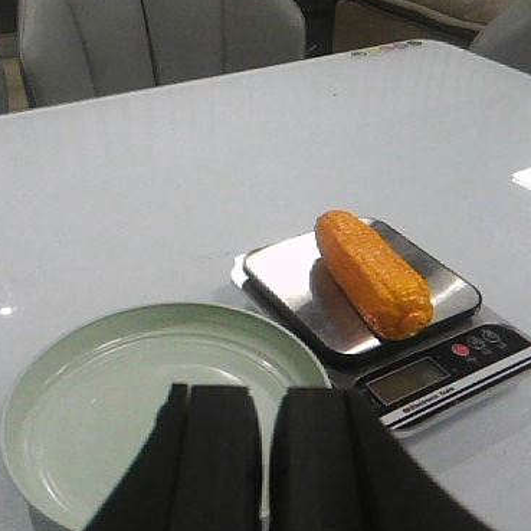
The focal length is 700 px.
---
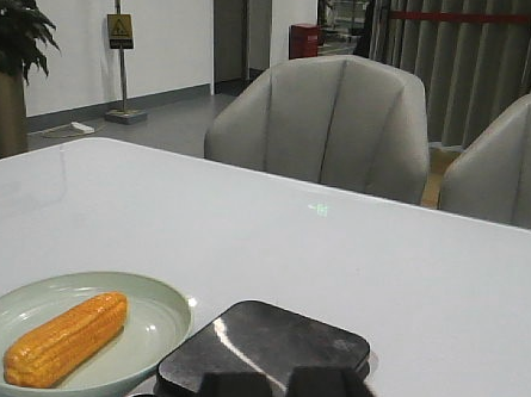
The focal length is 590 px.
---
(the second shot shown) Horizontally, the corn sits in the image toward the left.
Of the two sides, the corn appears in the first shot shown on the right.
